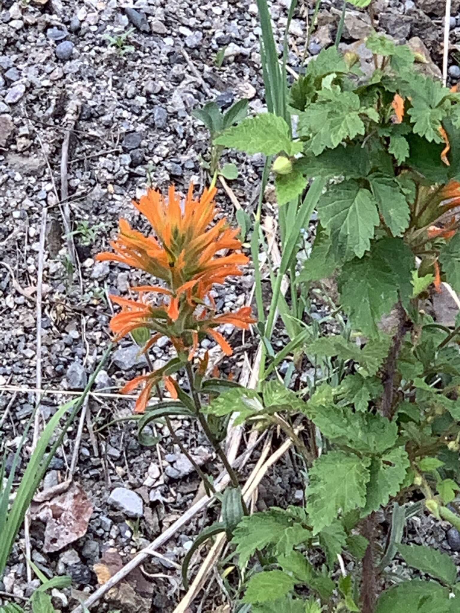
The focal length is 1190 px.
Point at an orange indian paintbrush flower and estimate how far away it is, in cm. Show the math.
Pixel: (181, 277)
Edges: (142, 411), (192, 185)
Span in the image = sqrt((192 - 142)^2 + (411 - 185)^2) = 231 px
Real span: about 11.8 cm
Depth = focal length * real span / span in the image = 1190 * 11.8 / 231 = 60.8 cm
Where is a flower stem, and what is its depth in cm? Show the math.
Pixel: (208, 431)
Edges: (185, 367), (246, 509)
Span in the image = sqrt((246 - 185)^2 + (509 - 367)^2) = 155 px
Real span: about 8.5 cm
Depth = focal length * real span / span in the image = 1190 * 8.5 / 155 = 65.3 cm
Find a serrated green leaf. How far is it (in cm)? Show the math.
Pixel: (376, 283)
Edges: (352, 325), (402, 240)
Span in the image = sqrt((402 - 352)^2 + (325 - 240)^2) = 99 px
Real span: about 4.2 cm
Depth = focal length * real span / span in the image = 1190 * 4.2 / 99 = 50.5 cm
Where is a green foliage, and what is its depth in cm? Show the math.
Pixel: (260, 136)
Edges: (214, 138), (301, 144)
Span in the image = sqrt((301 - 214)^2 + (144 - 138)^2) = 87 px
Real span: about 3.6 cm
Depth = focal length * real span / span in the image = 1190 * 3.6 / 87 = 49.2 cm
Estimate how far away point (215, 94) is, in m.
0.950
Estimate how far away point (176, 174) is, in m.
0.901
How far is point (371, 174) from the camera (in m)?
0.496
